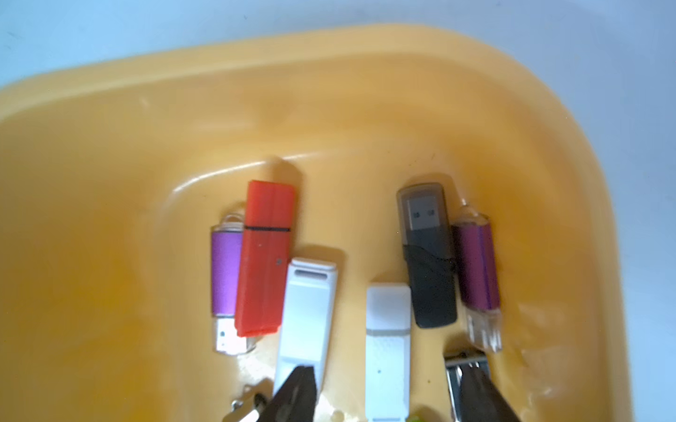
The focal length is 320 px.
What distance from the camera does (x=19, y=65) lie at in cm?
13.9

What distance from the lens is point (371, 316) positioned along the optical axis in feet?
0.412

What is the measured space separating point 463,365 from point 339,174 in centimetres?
8.8

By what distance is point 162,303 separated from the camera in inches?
5.59

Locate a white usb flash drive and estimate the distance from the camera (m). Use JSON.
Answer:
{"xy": [387, 352], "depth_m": 0.125}

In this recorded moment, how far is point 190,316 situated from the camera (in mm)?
141

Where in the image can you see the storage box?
(343, 51)

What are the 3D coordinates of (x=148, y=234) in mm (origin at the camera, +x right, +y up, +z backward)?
(-75, -9, -140)

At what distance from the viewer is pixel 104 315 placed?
0.125 m

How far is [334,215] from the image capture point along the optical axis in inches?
5.17

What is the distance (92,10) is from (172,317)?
117 millimetres

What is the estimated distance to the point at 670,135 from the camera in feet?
0.383

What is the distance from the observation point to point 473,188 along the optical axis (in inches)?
4.84

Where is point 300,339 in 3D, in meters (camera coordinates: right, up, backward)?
(-0.014, -0.047, -0.129)

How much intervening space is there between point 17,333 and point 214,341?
0.054 m

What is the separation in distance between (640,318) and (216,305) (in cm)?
17.9
